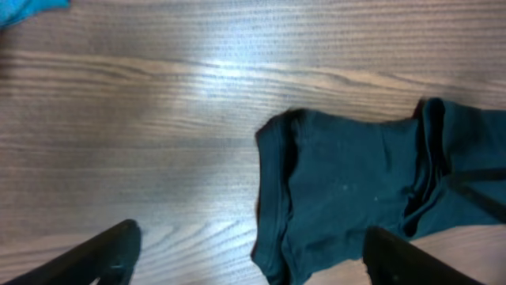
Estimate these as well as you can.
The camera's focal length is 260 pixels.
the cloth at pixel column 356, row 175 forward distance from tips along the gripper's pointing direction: 169 millimeters.
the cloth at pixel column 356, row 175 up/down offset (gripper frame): Down 85 millimeters.
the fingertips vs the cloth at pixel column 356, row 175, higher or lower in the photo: Lower.
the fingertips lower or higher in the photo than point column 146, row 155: Lower.
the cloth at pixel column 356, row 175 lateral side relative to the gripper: Right.
